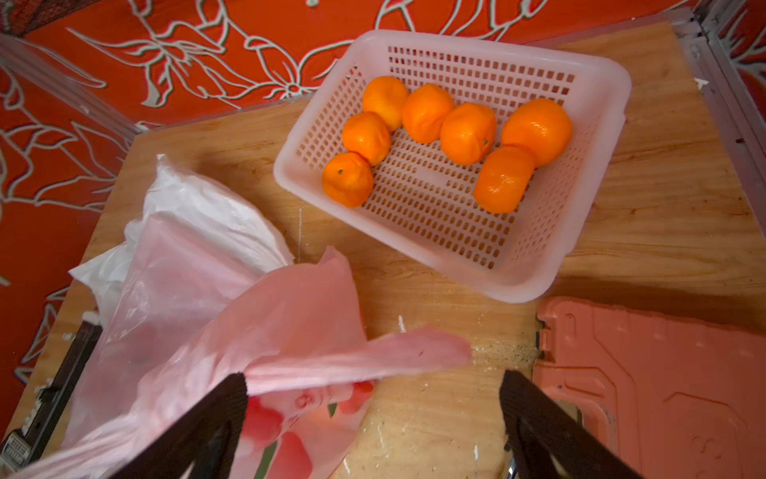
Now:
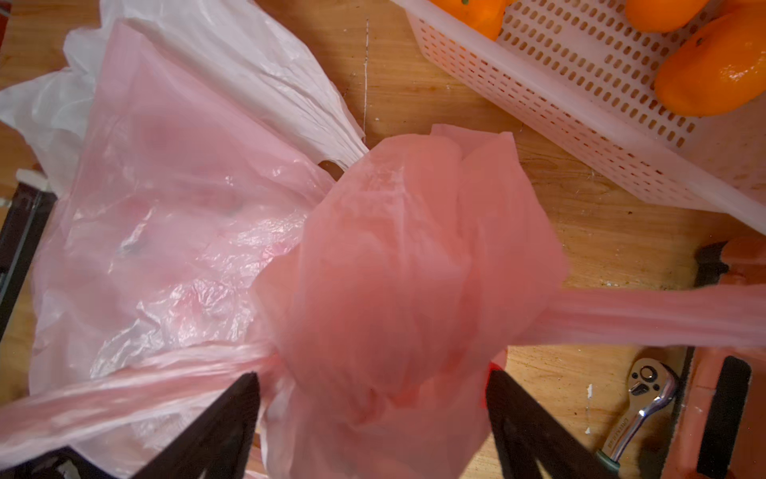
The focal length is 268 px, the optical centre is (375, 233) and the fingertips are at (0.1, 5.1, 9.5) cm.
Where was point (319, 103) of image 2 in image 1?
[263, 243]
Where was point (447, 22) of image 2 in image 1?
[322, 200]
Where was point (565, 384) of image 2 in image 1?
[455, 448]
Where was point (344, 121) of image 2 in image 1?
[277, 252]
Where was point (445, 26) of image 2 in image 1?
[321, 203]
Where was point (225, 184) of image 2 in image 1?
[199, 305]
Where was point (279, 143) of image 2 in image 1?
[234, 273]
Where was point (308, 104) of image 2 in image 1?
[255, 245]
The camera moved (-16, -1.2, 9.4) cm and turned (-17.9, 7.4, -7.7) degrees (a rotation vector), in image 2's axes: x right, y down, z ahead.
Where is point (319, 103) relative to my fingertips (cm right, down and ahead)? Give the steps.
Same point in image 1: (263, 243)
Lens distortion: small
Without the rotation = (263, 243) rotated by (17.9, -7.4, 7.7) degrees = (218, 135)
Shift in x = 218 - 319 = -101 px
Pixels from centre = 218 - 375 = -157 px
Depth = (focal length · move right - pixels from centre · move ahead) / shift = (268 · (-16) - (-157) · 9.4) / (-101) = (-4288 - (-1475.8)) / (-101) = -2812.2 / (-101) = 27.8 cm
Right of the camera ≈ -5.7 cm
Down from the camera ≈ -12.5 cm
From the fingertips = (right, down, depth) - fingertips = (-5.7, -12.5, 27.8) - (0.1, 5.1, 9.5) = (-5.8, -17.6, 18.3) cm
Between the fingers? no
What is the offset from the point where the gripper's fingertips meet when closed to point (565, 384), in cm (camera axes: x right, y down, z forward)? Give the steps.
Same point in image 1: (455, 448)
Lens distortion: small
Without the rotation = (455, 448) rotated by (17.9, -7.4, 7.7) degrees = (390, 337)
Shift in x = 390 - 565 = -175 px
Pixels from centre = 390 - 375 = 15 px
Depth = (focal length · move right - pixels from centre · move ahead) / shift = (268 · (-16) - 15 · 9.4) / (-175) = (-4288 - 141) / (-175) = -4429 / (-175) = 25.3 cm
Right of the camera ≈ 18.0 cm
Down from the camera ≈ 13.3 cm
From the fingertips = (right, down, depth) - fingertips = (18.0, 13.3, 25.3) - (0.1, 5.1, 9.5) = (17.9, 8.2, 15.8) cm
Between the fingers? no
